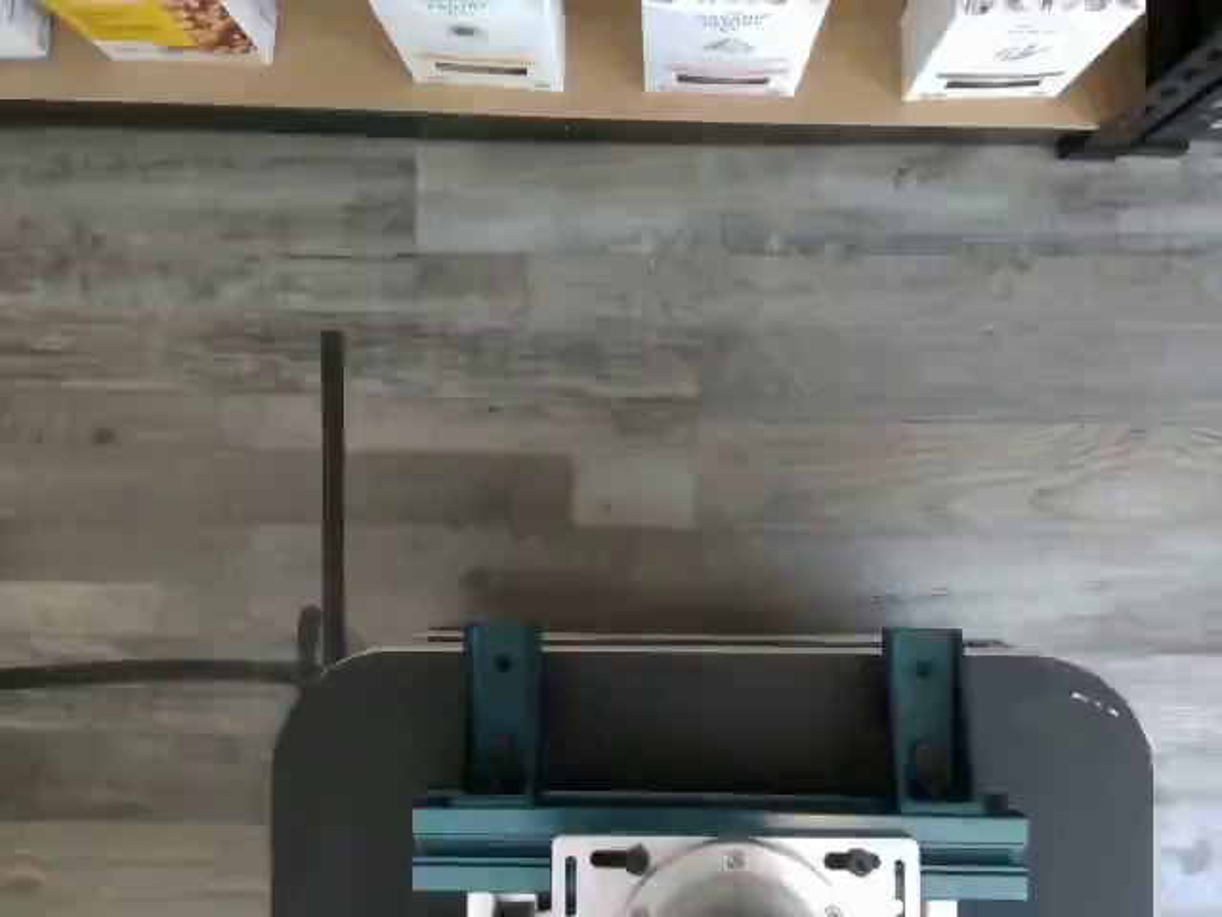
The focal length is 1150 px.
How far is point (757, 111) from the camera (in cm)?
92.1
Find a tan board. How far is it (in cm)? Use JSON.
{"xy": [337, 62], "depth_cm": 92.6}
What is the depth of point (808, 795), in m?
0.65
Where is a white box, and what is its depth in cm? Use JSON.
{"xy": [969, 48], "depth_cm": 79.9}
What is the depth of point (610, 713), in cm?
66.0
